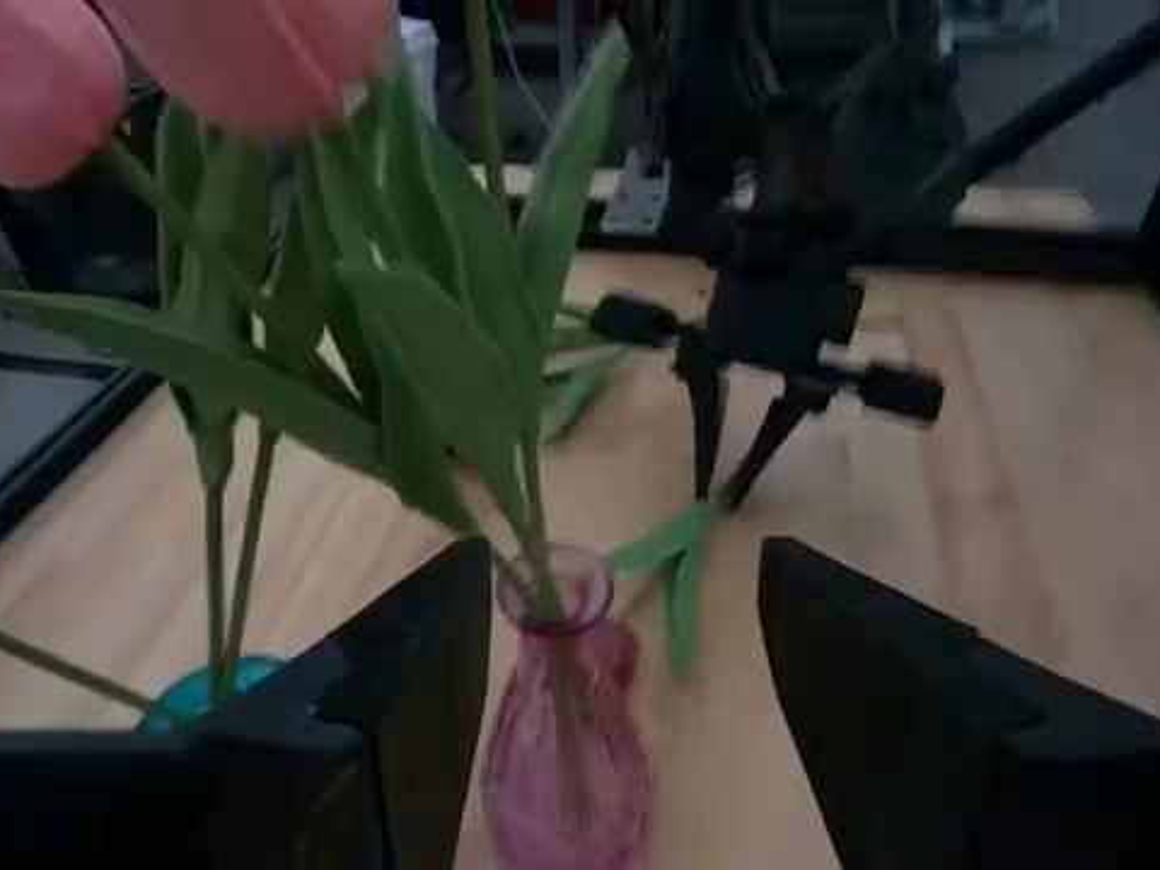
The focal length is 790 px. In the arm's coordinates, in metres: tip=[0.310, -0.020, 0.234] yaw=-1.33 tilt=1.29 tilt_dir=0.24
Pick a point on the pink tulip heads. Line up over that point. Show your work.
Pink tulip heads: at (71, 59)
Where the gripper would land: below the picture
Error right in the picture ≈ -0.085 m
Error up in the picture ≈ 0.053 m
Picture right, in the arm's axes = (cos(yaw), sin(yaw)) = (cos(-1.33), sin(-1.33)) = (0.238, -0.971)
Picture up, in the arm's axes = (-sin(yaw), cos(yaw)) = (0.971, 0.238)
Move = error right · picture right + error up · picture up = -0.085 · (0.238, -0.971) + 0.053 · (0.971, 0.238) = (0.031, 0.095) m
Target = tip + move = (0.310, -0.020) + (0.031, 0.095) = (0.341, 0.075) m
Distance to move = √(0.031² + 0.095²) = 0.100 m
Lined up before the move (within 0.02 m)? 0.100 ≥ 0.02, so no
